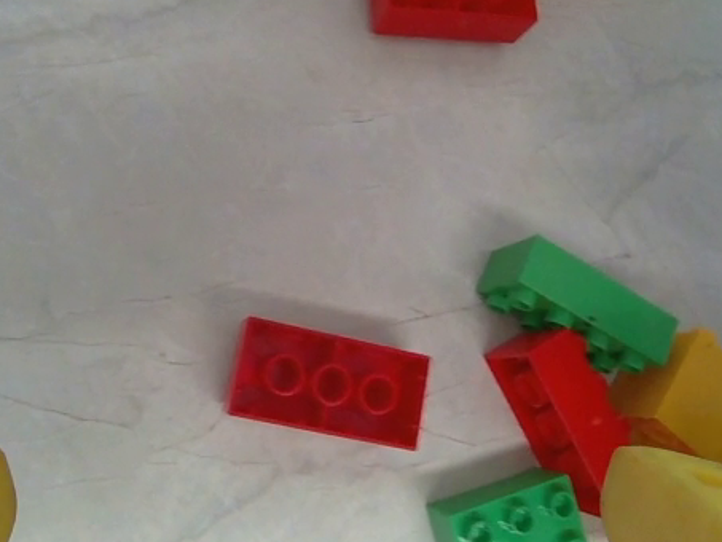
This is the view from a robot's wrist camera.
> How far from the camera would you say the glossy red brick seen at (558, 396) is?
About 0.210 m
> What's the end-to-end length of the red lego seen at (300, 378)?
About 0.063 m
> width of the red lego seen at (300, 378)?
About 0.031 m
